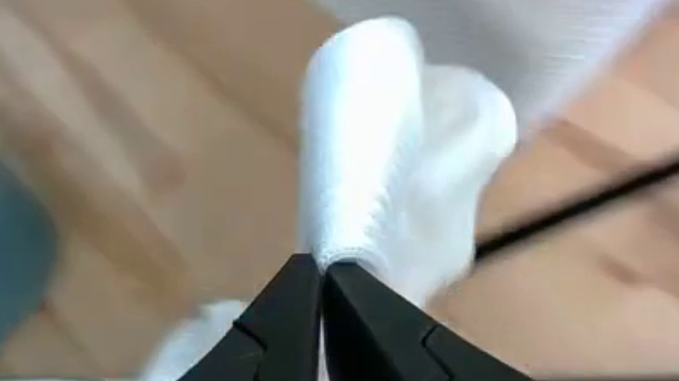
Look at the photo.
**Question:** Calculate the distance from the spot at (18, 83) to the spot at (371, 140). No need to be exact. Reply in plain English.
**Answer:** Roughly 0.39 m.

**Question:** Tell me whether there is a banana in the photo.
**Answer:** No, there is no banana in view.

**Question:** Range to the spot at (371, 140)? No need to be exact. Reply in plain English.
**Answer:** Its depth is about 0.14 m.

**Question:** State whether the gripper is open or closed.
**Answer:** Closed, or nearly so

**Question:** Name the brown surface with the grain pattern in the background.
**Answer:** A wooden surface

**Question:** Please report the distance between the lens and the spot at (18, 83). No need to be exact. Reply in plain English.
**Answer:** Around 0.42 m.

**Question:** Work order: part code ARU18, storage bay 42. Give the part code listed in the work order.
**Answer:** The part code is ARU18.

